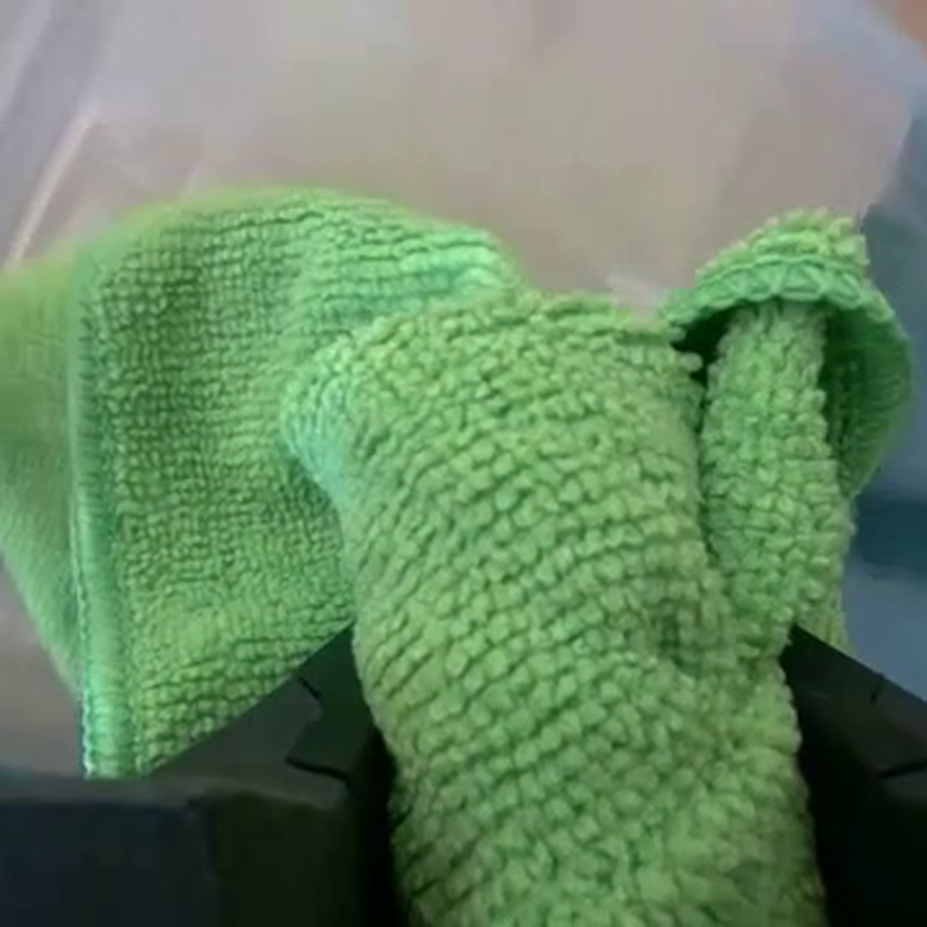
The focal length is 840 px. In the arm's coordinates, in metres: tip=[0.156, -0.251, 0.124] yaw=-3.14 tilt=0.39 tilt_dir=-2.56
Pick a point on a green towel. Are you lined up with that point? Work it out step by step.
Green towel: pixel (565, 516)
Where the gripper would land: (376, 475)
Gap right in the picture ≈ -0.015 m (as if seen from straight overhead; perspective puts the point's pixel right of the landing spot)
Gap up in the picture ≈ 0.020 m (as if seen from straight overhead; perspective puts the point's pixel below the landing spot)
Picture right, in the arm's axes = (cos(yaw), sin(yaw)) = (cos(-3.14), sin(-3.14)) = (-1.000, -0.002)
Picture up, in the arm's axes = (-sin(yaw), cos(yaw)) = (0.002, -1.000)
Move = gap right × picture right + gap up × picture up = -0.015 × (-1.000, -0.002) + 0.020 × (0.002, -1.000) = (0.015, -0.020) m
New position = tip + move = (0.156, -0.251) + (0.015, -0.020) = (0.171, -0.271) m
Distance to move = √(0.015² + (-0.020)²) = 0.025 m
Lined up (within 0.02 m)? 0.025 ≥ 0.02, so no
